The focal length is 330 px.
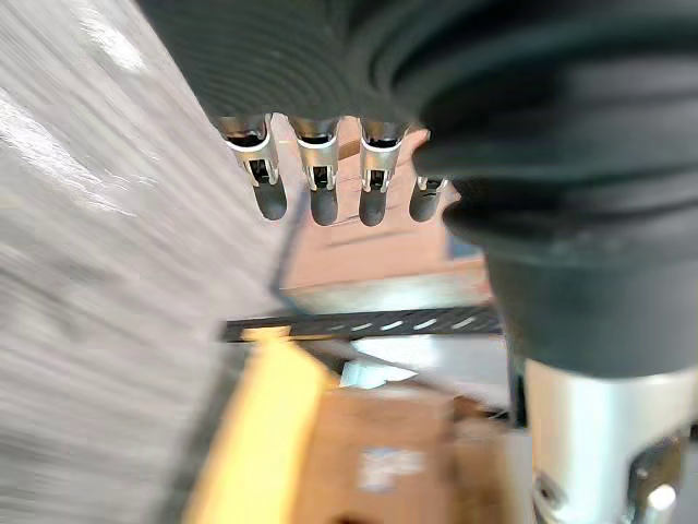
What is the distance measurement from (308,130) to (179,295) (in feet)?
2.203

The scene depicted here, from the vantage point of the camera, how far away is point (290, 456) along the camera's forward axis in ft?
2.002

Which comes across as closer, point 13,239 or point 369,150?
point 369,150

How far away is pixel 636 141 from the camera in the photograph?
4.1cm

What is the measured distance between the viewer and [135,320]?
611 mm

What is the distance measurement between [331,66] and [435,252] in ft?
2.065

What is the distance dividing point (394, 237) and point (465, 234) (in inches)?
27.27

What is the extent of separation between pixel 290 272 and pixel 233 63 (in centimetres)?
78.7

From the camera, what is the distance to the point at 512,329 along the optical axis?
0.063 metres

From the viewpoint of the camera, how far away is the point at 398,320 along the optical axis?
52.1 centimetres

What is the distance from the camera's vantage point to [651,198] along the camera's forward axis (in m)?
0.044

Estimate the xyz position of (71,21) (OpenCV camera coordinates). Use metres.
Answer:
(-0.521, -0.452, 0.584)

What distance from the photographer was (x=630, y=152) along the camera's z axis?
0.042m

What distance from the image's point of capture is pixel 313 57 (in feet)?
0.206

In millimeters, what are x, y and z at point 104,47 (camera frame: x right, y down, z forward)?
(-489, -429, 627)

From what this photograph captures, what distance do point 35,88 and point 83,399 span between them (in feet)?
1.678

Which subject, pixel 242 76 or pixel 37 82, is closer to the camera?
pixel 242 76

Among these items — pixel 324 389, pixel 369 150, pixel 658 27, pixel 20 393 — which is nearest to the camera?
pixel 658 27

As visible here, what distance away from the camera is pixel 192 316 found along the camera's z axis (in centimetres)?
70.2

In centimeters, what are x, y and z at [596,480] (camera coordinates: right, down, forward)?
(4.3, 3.8, 6.0)

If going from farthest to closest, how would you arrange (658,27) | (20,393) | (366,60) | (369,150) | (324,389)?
(324,389), (20,393), (369,150), (366,60), (658,27)

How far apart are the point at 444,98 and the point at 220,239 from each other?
808 mm

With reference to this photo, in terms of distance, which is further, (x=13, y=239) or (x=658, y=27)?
(x=13, y=239)
